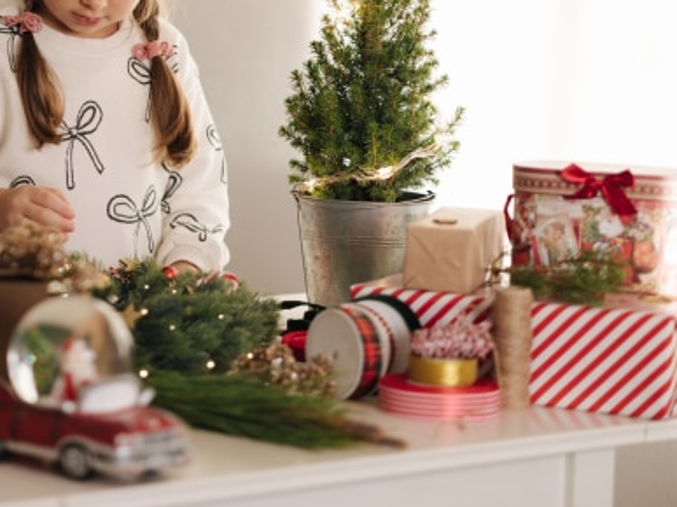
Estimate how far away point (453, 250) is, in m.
2.078
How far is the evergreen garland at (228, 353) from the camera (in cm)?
193.9
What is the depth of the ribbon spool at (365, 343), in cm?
199.4
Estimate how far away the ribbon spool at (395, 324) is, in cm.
201.9
